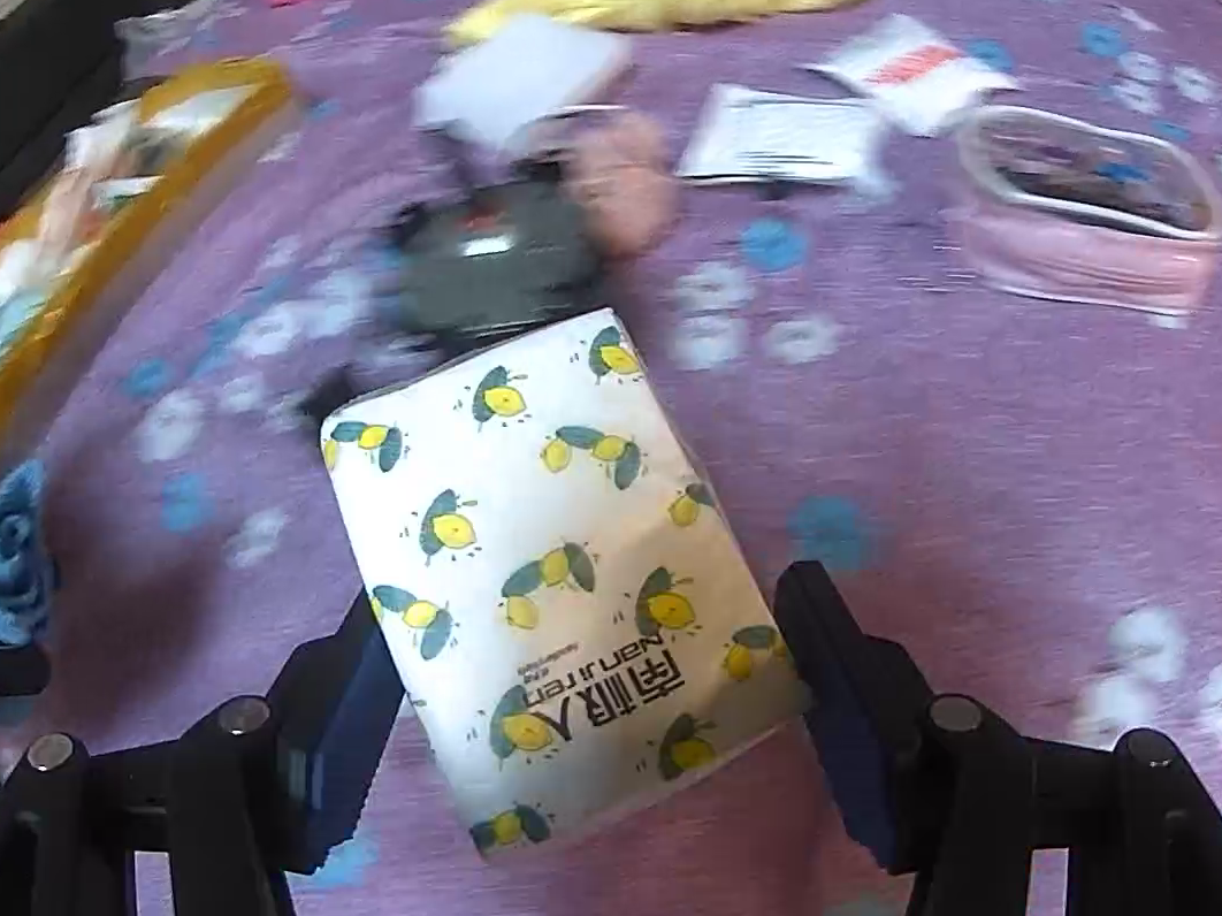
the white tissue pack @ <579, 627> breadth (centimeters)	5
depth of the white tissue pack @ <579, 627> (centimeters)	9
